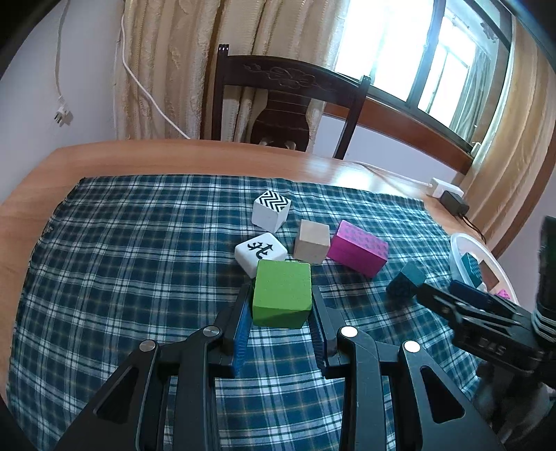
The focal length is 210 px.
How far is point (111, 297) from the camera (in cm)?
13.4
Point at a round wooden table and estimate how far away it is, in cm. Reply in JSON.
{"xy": [174, 156], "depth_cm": 31.6}
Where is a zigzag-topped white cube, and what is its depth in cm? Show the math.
Location: (272, 210)
Edge pixels: (260, 227), (279, 194)
Apparent size = sqrt((279 - 260)**2 + (227 - 194)**2) = 38 px
True size ~ 4.2 cm
Depth = focal length * true size / apparent size = 210 * 4.2 / 38 = 23.2 cm
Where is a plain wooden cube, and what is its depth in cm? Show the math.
Location: (312, 241)
Edge pixels: (296, 238), (329, 247)
Apparent size = sqrt((329 - 296)**2 + (247 - 238)**2) = 34 px
True size ~ 3.3 cm
Depth = focal length * true size / apparent size = 210 * 3.3 / 34 = 20.4 cm
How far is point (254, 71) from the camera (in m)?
0.41
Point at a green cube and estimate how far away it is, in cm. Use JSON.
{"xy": [282, 294], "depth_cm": 10.5}
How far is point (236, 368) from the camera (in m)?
0.07
